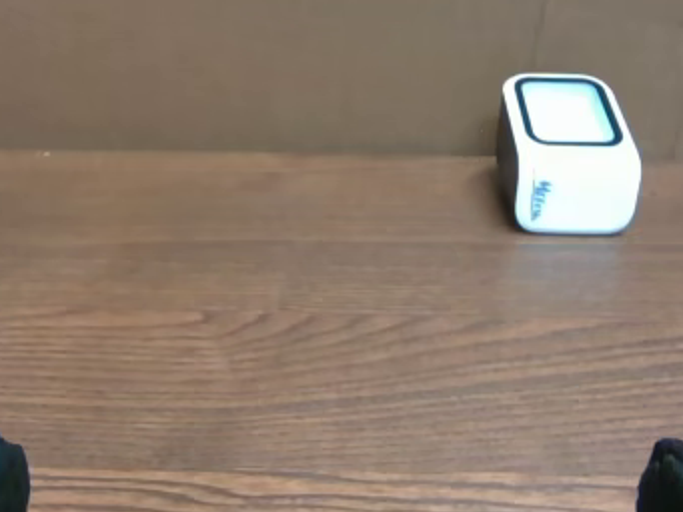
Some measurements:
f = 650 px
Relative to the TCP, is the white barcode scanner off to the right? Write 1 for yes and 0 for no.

1

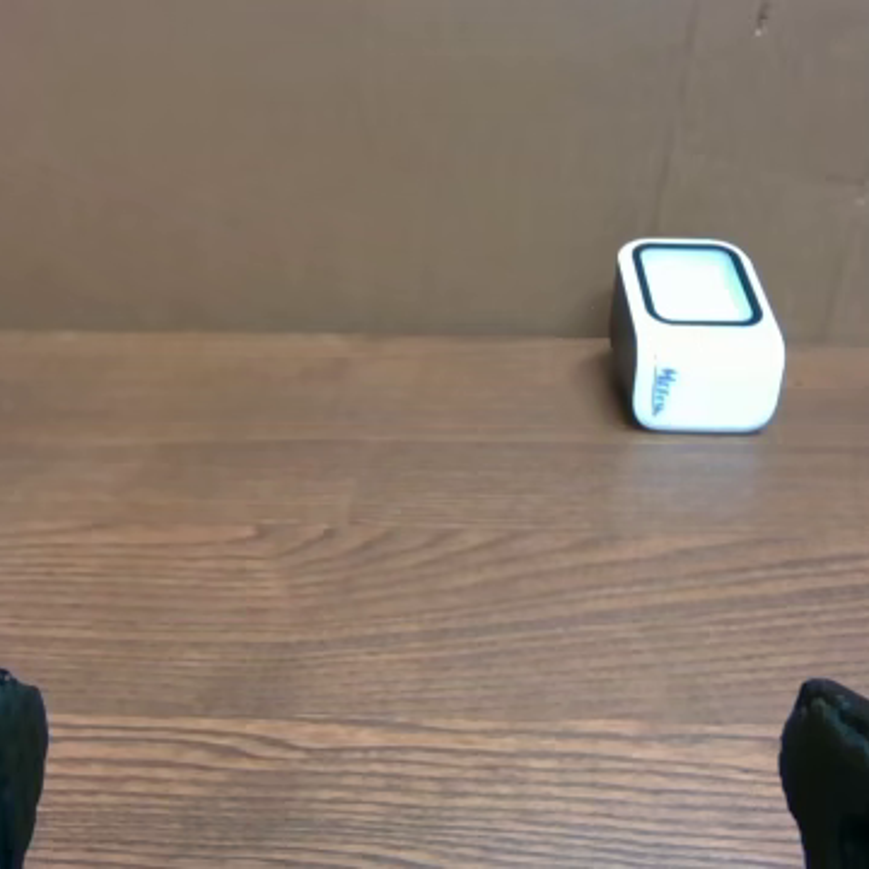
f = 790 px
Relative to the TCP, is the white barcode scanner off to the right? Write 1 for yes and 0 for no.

1

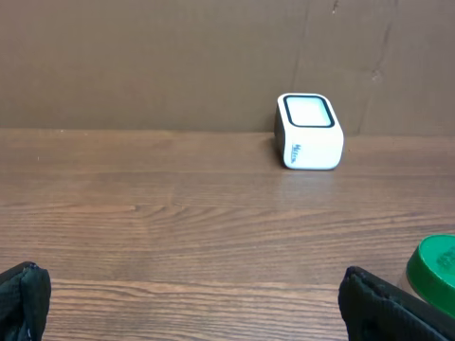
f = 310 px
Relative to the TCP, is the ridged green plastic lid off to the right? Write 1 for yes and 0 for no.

1

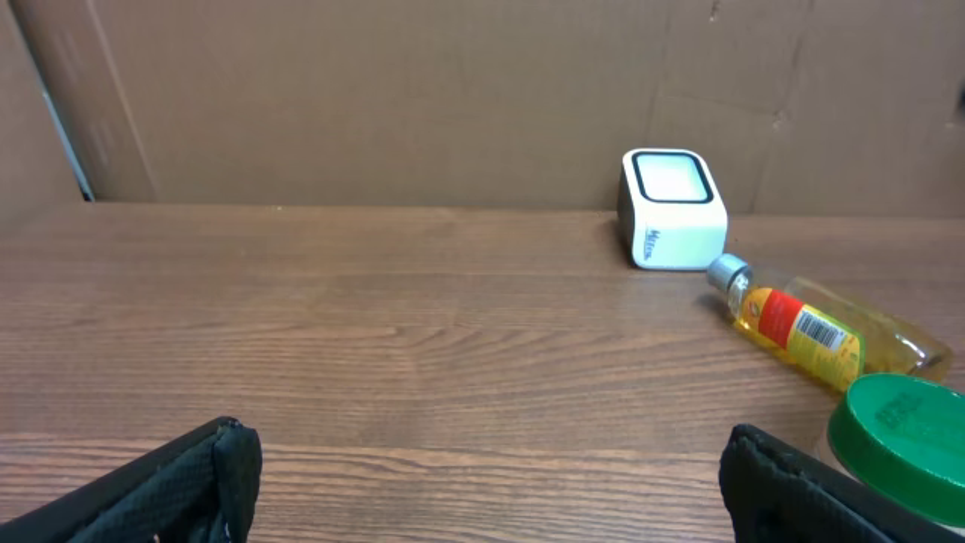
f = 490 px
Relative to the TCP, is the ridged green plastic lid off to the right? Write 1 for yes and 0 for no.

1

